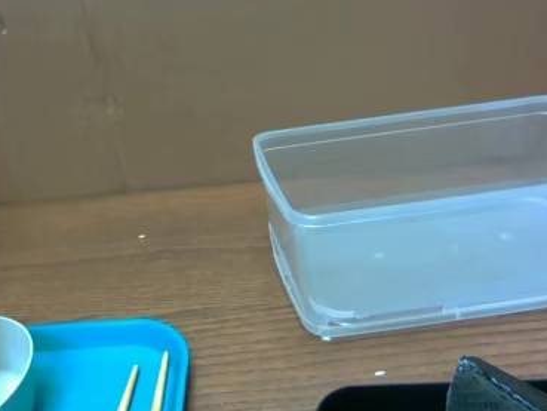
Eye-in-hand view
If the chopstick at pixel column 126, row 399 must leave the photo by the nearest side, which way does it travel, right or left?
left

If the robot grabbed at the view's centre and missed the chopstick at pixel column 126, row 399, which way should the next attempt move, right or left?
left

